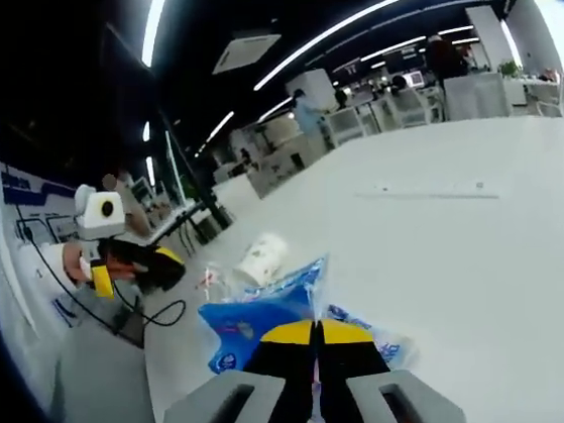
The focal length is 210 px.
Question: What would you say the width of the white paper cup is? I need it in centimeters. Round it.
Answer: 6 cm

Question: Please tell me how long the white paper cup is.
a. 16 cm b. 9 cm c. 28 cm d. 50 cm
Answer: b.

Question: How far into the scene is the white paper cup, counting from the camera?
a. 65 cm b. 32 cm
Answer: b.

